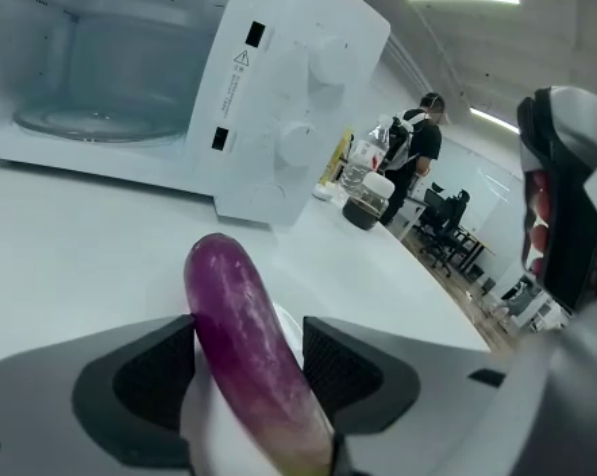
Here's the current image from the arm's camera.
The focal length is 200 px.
Prompt: Where in the image do you see an eggplant, and how far from the camera (in millimetres)? If something is missing from the image, reply "None".
Response: (247, 345), 80 millimeters

